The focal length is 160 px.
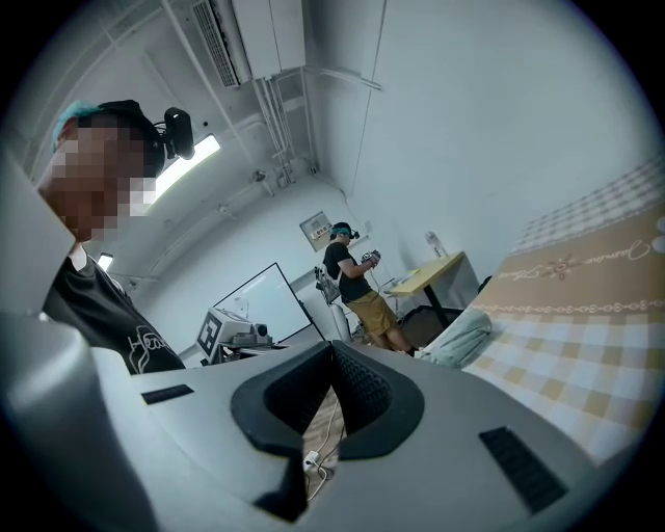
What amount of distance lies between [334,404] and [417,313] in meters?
1.758

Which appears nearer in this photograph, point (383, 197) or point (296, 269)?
point (383, 197)

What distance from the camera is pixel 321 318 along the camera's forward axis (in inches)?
91.52

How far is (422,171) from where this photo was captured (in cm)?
102.4

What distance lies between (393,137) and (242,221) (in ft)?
8.383

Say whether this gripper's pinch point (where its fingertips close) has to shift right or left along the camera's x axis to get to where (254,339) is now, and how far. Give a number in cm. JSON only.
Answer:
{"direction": "left", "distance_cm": 11.2}

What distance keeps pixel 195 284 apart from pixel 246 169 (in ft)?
7.126

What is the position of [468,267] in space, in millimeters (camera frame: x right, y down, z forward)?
(1158, 27, 1091)

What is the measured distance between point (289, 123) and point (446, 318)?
3020mm

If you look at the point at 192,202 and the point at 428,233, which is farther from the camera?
the point at 192,202

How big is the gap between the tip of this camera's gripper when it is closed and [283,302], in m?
1.915

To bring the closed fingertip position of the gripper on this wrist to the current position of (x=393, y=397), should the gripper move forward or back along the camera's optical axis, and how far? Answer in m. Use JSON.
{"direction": "back", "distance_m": 0.055}

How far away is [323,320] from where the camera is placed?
2.320 m

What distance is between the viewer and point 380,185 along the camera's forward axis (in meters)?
1.581

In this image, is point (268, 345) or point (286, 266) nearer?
point (268, 345)

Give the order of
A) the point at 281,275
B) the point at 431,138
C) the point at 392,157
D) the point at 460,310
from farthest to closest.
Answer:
1. the point at 281,275
2. the point at 460,310
3. the point at 392,157
4. the point at 431,138

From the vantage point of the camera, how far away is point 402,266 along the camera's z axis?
213.7 cm

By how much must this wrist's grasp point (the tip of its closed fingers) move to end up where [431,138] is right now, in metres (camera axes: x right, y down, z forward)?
(0.671, -0.889, 0.666)

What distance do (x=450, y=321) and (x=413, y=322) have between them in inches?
27.86

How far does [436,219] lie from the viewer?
3.835 ft

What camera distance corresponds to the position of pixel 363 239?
2.506 meters

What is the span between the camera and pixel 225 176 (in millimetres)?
1973

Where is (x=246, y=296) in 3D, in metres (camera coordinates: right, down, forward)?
(-1.115, 0.425, 1.898)

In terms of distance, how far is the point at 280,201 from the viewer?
258.5cm

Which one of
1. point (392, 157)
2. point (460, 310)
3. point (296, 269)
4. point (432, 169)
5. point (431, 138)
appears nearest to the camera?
point (431, 138)

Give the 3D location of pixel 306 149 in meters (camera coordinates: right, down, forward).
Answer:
(-0.426, -1.910, 2.247)

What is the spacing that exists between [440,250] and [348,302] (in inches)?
37.82
